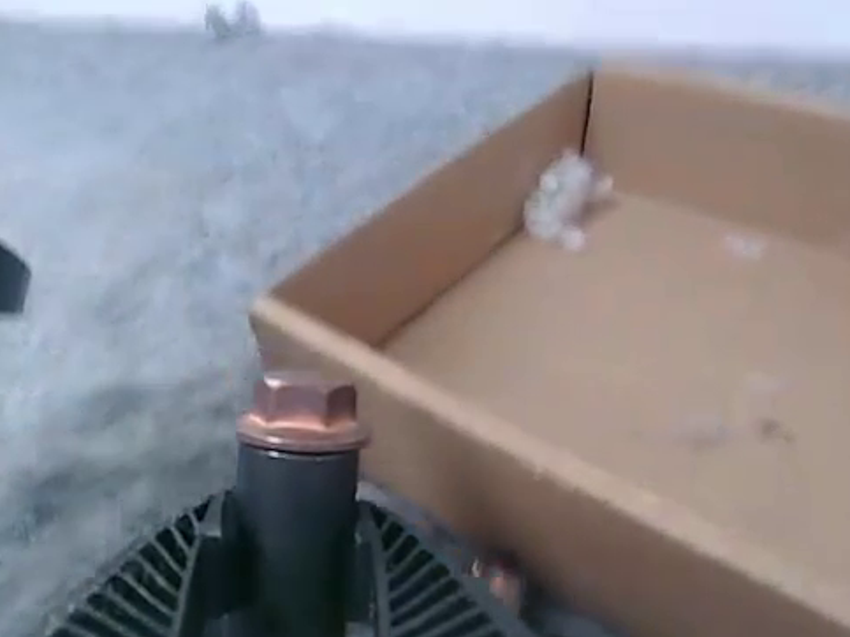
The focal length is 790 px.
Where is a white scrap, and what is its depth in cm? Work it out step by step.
Location: (565, 201)
Opposite edges: (546, 240), (588, 161)
Apparent size = sqrt((588 - 546)^2 + (240 - 161)^2) = 89 px
Real size ≈ 3.0 cm
Depth = focal length * real size / apparent size = 790 * 3.0 / 89 = 26.6 cm
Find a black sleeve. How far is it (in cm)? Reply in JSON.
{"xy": [289, 546], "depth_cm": 11.3}
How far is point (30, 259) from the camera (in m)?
0.303
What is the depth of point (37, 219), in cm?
33.2
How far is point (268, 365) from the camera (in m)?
0.186
